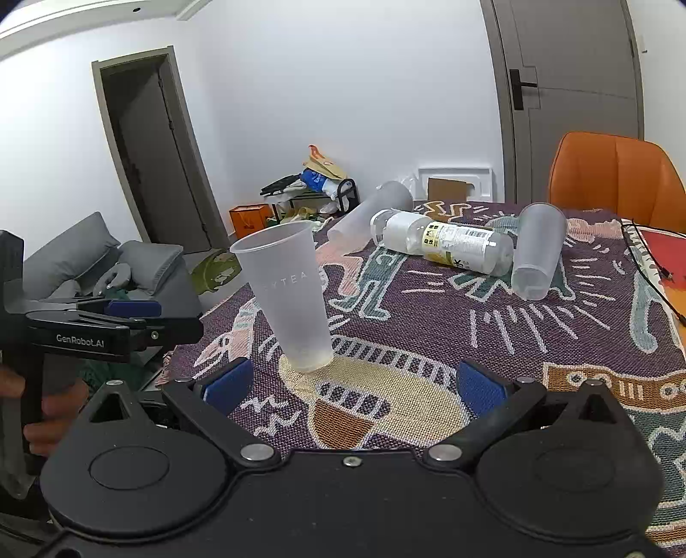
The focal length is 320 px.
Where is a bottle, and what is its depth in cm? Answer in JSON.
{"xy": [467, 247], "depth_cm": 41.9}
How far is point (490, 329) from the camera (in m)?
0.342
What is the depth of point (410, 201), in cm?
63.0
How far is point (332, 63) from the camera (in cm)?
169.7
